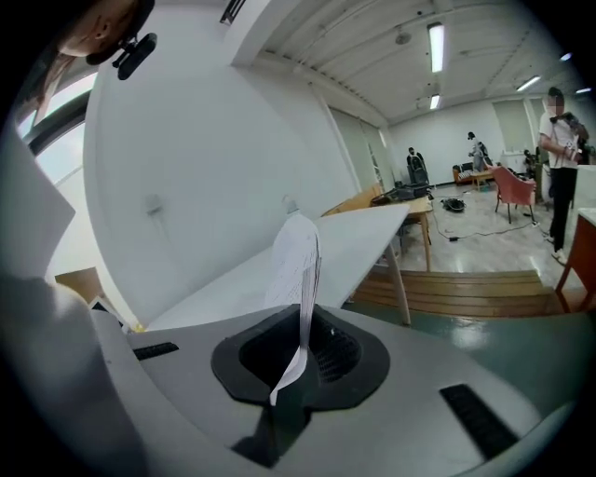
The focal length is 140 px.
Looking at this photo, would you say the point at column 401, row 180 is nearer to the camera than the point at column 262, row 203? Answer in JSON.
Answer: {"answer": false}
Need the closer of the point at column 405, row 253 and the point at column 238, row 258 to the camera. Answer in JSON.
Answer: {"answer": "point at column 238, row 258"}
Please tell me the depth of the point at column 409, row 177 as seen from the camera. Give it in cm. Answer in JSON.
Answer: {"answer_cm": 369.0}
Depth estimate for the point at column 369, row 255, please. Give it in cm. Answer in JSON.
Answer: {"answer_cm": 31.1}
